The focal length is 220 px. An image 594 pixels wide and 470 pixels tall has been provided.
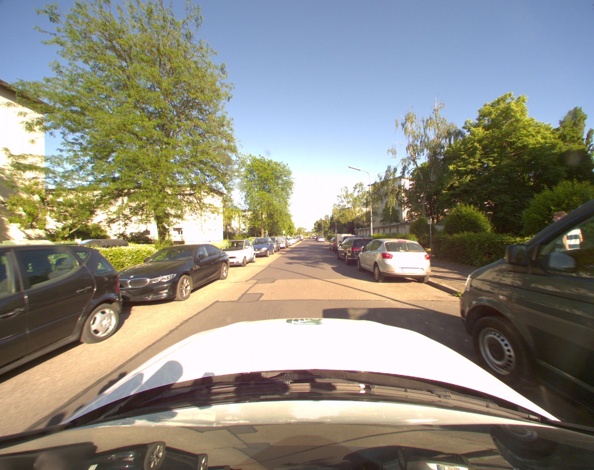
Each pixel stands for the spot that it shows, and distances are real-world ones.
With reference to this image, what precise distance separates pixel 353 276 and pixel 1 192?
25.9 metres

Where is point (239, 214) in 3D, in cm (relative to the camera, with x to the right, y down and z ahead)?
(-1576, -478, 5642)

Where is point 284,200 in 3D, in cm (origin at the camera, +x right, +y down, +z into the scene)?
(-420, -837, 5756)

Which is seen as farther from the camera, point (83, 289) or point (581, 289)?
point (83, 289)

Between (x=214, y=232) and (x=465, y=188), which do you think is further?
(x=214, y=232)

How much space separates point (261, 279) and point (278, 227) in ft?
191

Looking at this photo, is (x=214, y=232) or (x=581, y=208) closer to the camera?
(x=581, y=208)

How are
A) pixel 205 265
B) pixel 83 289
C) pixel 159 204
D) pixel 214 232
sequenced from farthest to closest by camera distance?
pixel 214 232 > pixel 159 204 > pixel 205 265 > pixel 83 289

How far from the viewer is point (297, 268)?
10.5 metres

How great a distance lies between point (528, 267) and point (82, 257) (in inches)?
228

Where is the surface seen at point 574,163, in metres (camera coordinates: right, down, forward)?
(33.48, -8.42, 27.24)

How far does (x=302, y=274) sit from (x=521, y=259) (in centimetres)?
722

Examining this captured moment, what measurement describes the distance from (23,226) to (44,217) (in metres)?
1.20

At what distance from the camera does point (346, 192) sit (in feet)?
202

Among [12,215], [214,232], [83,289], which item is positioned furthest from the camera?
[214,232]

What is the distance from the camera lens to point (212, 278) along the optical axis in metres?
7.52

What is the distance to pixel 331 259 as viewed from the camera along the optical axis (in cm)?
1440

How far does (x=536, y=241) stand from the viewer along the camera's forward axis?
2.03 m

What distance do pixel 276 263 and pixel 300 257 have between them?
131 inches

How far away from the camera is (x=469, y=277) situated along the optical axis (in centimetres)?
277

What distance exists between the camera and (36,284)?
2.79 metres

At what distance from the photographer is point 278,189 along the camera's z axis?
5587 cm

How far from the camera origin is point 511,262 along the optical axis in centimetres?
204
